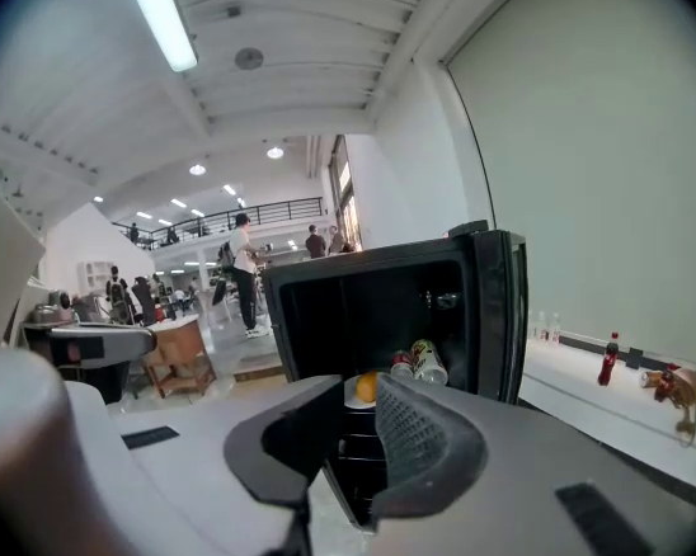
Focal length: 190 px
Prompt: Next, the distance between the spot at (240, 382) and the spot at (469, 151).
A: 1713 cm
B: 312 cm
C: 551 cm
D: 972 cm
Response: B: 312 cm

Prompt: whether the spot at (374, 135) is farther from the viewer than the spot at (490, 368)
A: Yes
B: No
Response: A: Yes

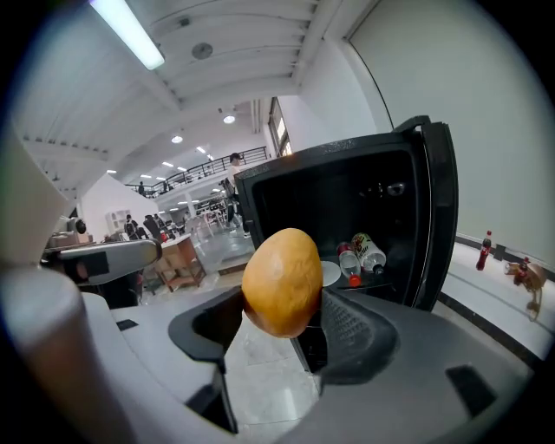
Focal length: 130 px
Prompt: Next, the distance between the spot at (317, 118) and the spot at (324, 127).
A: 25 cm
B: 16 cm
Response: A: 25 cm

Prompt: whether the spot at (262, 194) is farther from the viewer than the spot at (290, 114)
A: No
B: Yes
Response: A: No

